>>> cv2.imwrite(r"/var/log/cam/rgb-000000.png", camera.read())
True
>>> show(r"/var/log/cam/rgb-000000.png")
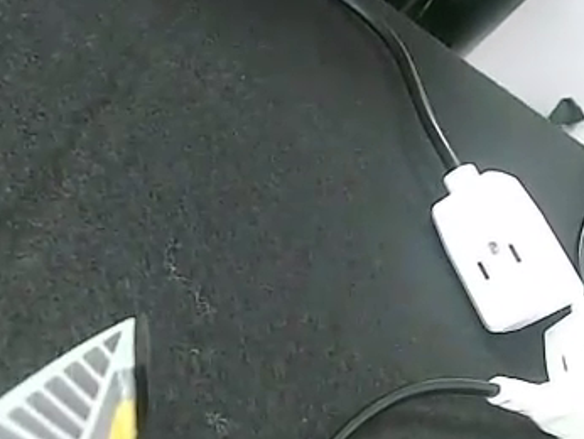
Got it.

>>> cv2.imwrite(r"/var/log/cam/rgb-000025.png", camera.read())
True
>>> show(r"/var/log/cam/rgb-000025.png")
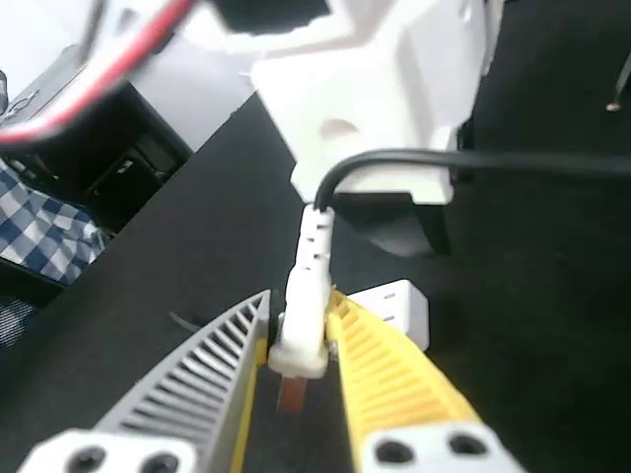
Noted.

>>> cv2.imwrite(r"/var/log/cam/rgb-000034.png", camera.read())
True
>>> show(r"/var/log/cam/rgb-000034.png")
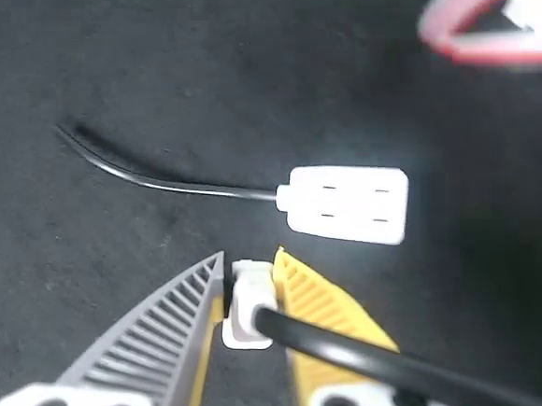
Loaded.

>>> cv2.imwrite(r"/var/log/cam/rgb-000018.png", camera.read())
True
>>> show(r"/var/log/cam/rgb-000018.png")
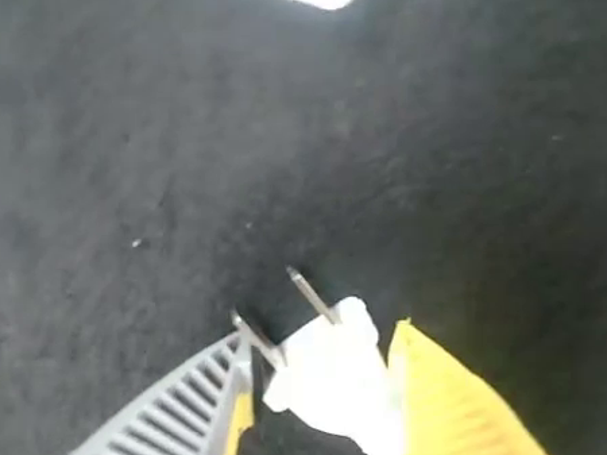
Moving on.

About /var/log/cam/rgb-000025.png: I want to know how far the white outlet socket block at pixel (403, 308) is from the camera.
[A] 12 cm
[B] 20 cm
[B] 20 cm
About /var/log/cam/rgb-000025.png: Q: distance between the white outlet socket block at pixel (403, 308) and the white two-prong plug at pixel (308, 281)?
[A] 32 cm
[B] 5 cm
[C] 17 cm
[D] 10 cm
[D] 10 cm
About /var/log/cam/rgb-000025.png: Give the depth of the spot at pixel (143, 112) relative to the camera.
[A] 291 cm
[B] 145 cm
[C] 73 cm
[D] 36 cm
[B] 145 cm
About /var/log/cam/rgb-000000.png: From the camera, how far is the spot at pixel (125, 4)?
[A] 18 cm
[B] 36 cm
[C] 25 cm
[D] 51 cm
[C] 25 cm
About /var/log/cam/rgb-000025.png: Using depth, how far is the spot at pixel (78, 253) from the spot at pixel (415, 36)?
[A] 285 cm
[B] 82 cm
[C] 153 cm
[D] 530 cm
[B] 82 cm
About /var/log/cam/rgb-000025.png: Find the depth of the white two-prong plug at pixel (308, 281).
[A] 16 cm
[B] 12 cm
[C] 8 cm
[B] 12 cm
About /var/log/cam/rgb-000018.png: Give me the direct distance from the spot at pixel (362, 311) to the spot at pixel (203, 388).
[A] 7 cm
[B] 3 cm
[B] 3 cm
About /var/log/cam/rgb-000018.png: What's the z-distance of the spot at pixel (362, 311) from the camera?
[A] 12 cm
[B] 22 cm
[A] 12 cm
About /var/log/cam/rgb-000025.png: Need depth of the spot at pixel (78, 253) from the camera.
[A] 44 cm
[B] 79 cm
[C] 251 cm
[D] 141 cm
[B] 79 cm
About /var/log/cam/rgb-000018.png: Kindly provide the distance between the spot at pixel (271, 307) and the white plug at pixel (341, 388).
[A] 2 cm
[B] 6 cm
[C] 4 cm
[A] 2 cm
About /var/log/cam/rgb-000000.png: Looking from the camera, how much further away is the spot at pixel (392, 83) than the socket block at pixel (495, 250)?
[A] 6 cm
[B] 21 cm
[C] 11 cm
[A] 6 cm
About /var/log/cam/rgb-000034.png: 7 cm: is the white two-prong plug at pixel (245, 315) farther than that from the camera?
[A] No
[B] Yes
[B] Yes
